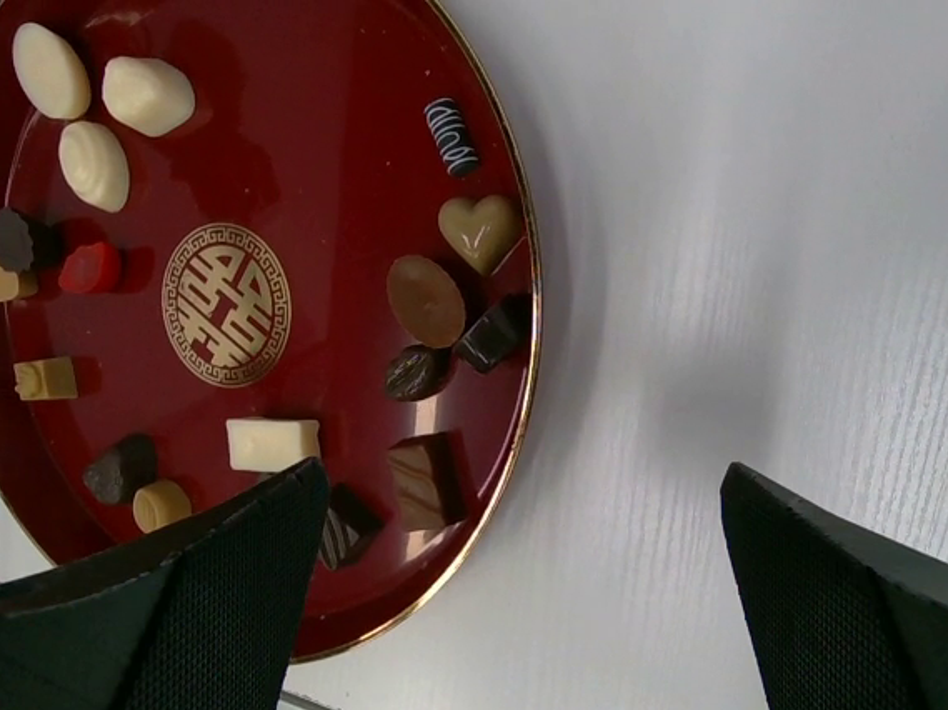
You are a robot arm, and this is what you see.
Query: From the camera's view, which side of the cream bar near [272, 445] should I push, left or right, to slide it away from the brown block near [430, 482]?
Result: right
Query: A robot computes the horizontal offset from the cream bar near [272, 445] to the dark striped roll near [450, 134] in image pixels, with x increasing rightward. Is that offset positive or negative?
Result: positive
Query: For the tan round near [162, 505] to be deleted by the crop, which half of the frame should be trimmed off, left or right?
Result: left
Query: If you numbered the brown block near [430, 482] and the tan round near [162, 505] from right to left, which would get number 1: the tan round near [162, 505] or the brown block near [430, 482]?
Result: the brown block
